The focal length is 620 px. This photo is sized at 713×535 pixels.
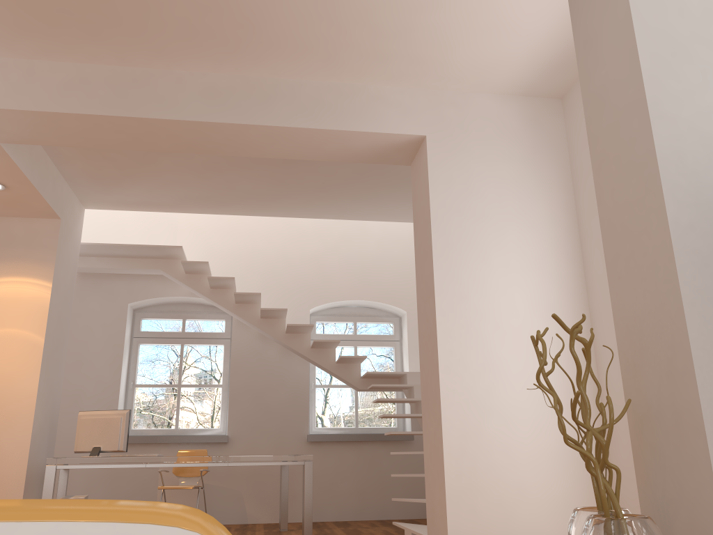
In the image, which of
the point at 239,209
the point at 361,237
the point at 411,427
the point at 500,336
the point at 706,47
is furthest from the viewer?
the point at 361,237

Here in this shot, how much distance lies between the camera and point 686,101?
193cm

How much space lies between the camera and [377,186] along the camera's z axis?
6.38 metres

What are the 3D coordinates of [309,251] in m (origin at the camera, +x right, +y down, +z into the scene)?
(-0.64, -0.21, 8.36)

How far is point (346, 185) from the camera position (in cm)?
635

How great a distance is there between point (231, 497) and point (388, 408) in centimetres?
337

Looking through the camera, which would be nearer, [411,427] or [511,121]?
[511,121]

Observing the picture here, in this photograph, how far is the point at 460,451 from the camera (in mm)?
3939

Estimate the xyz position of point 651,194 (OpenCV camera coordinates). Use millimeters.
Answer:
(896, -223, 1877)

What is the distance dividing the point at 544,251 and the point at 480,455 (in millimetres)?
1519

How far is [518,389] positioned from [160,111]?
3.12 m

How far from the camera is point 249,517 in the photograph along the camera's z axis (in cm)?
727

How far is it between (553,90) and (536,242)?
4.07ft

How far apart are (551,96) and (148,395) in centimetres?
741

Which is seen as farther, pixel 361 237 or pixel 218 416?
pixel 218 416

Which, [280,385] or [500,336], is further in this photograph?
[280,385]

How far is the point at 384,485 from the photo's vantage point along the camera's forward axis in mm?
7605

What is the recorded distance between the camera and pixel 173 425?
9420 mm

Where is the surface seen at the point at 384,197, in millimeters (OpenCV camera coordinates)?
(304, -754, 6654)

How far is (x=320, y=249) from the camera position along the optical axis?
8.40 m

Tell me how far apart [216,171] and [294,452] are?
361 centimetres

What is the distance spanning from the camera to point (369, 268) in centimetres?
842

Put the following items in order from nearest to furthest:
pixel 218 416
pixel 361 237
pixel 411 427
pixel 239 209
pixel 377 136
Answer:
pixel 377 136
pixel 239 209
pixel 411 427
pixel 361 237
pixel 218 416
